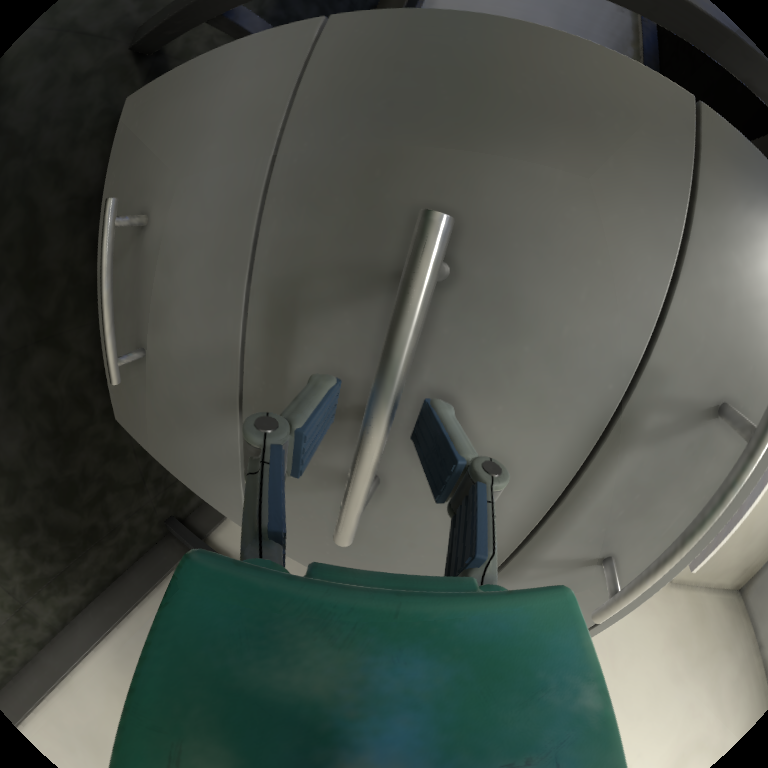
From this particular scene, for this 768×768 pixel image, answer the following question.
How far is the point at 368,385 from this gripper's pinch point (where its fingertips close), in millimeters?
39

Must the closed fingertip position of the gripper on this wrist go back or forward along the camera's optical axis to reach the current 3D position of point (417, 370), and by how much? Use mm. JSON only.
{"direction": "forward", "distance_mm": 24}

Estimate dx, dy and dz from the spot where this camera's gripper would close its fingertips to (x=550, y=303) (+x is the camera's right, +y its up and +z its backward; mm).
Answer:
(76, 51, 9)

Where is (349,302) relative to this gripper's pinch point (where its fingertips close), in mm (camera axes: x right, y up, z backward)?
(-15, 57, -23)

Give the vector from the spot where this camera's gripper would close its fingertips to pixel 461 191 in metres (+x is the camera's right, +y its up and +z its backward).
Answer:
(0.037, 0.101, 0.014)

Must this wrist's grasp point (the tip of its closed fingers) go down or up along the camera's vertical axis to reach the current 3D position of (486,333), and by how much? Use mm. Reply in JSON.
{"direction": "up", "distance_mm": 39}

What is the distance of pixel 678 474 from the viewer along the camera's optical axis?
11.4cm

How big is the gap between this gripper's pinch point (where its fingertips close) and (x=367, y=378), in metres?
0.040

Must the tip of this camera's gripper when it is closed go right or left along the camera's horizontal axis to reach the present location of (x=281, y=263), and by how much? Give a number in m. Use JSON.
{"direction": "left", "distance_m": 0.054}

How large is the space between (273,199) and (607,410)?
210mm

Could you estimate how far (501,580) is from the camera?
0.603 feet

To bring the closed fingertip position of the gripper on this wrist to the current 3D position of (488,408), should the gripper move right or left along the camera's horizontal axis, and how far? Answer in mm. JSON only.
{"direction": "right", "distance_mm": 54}

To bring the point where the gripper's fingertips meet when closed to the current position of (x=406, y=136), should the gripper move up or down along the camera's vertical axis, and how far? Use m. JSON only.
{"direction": "up", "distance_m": 0.132}

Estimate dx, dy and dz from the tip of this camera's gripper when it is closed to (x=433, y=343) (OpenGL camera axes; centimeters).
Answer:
(2.6, 3.5, -1.6)

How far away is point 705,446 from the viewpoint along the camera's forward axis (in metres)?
0.103

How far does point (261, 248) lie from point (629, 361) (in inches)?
8.03

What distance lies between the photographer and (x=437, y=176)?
0.370 ft

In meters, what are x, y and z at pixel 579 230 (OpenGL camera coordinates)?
(0.085, 0.067, -0.101)

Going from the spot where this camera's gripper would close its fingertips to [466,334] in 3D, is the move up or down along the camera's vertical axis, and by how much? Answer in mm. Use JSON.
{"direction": "up", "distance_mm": 39}

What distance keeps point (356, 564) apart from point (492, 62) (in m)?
0.351
